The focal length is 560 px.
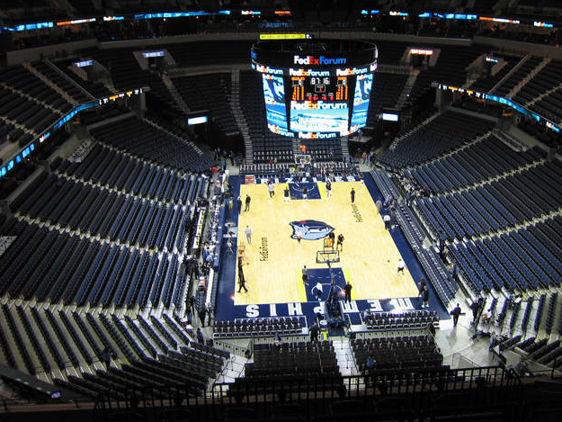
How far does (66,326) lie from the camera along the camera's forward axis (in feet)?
59.6

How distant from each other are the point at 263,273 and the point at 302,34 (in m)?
23.0

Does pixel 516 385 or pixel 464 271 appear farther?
pixel 464 271

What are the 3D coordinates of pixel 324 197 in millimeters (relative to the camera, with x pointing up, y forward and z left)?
(792, 32463, -2538)

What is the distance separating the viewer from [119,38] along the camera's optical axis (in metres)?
41.4

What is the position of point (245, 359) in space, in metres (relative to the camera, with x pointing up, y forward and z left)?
(-4.90, 18.55, 1.15)

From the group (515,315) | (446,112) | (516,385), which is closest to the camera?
(516,385)

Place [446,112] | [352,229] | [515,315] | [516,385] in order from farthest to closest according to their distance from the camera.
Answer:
[446,112], [352,229], [515,315], [516,385]

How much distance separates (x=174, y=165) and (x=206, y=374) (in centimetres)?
1944

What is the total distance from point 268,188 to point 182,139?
8.41 meters

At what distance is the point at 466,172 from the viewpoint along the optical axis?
1222 inches

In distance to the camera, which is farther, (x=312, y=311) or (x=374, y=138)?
(x=374, y=138)

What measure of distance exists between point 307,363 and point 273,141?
950 inches

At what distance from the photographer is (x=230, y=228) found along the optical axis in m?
28.5

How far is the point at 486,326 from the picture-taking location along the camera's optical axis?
19900mm

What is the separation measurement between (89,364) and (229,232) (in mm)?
12317

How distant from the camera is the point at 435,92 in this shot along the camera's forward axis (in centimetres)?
3941

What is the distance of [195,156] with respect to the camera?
119 feet

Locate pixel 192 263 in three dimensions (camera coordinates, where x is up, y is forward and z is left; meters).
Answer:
(-2.19, 23.69, 3.70)

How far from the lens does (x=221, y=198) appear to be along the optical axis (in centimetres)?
3155

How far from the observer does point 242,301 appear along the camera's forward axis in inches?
891

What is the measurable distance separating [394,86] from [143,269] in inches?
1006

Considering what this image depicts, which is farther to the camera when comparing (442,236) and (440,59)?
(440,59)
